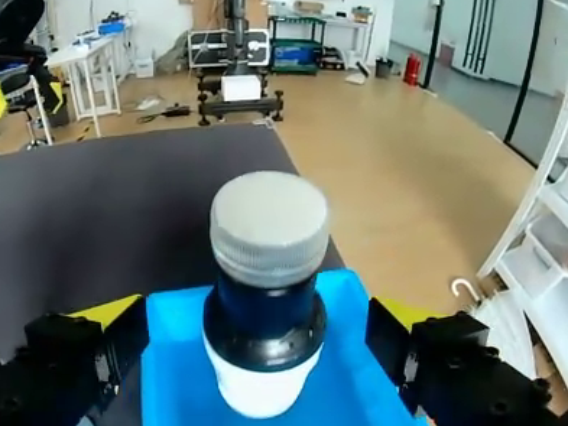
Let me know the depth of the spot at (91, 130).
7.2 ft.
Is it the spot at (255, 327) or the spot at (48, 149) that's closer to the camera?
The spot at (255, 327).
Depth to the spot at (311, 45), please.
11.6 ft.
